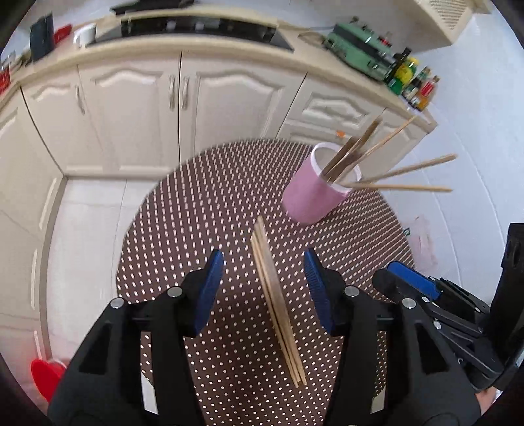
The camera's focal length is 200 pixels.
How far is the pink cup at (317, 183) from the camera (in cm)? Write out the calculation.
True size ~ 7.4 cm
Opposite edges: (298, 169), (341, 201)
Apparent size = sqrt((341 - 298)**2 + (201 - 169)**2) = 54 px
Distance from the camera = focal length * true size / apparent size = 200 * 7.4 / 54 = 27.4 cm
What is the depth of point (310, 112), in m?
0.71
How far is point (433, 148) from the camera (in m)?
0.78
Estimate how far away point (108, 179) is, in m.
0.91
